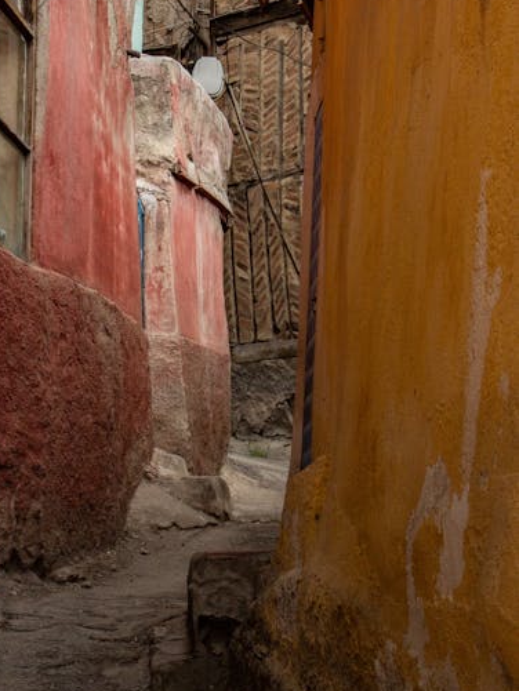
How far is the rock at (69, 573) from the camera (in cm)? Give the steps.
Endpoints: (48, 576), (86, 573)
Real size ≈ 22.3 cm
Apparent size = √((86 − 48)² + (576 − 573)²) = 38 px
Focal length ≈ 1290 px
Distance from the camera = focal length × real size ÷ apparent size = 1290 × 22.3 ÷ 38 = 757.0 cm
